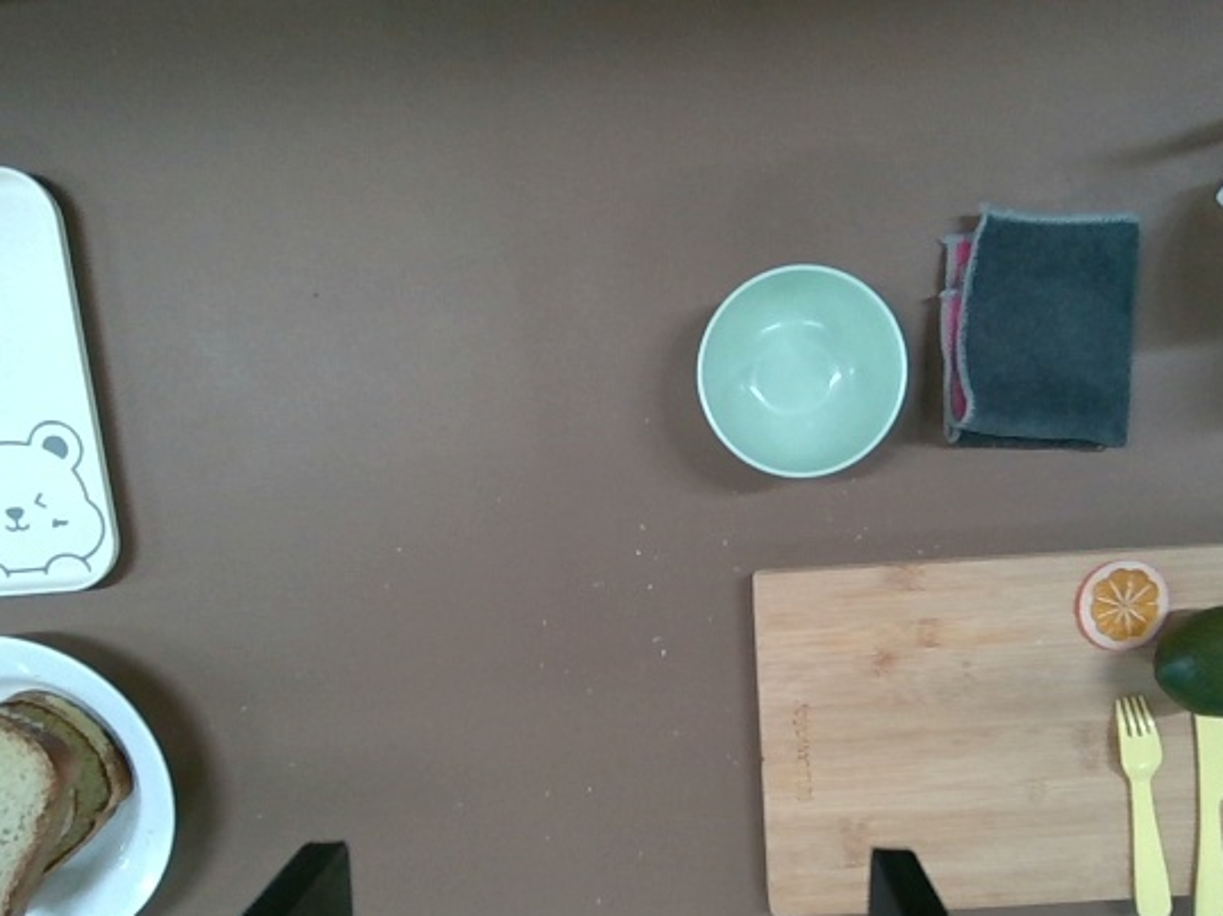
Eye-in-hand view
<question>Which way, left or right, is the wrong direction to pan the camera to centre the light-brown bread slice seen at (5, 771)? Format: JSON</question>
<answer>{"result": "right"}</answer>
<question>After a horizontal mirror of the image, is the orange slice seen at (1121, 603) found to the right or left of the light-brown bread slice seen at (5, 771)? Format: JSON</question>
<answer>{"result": "left"}</answer>
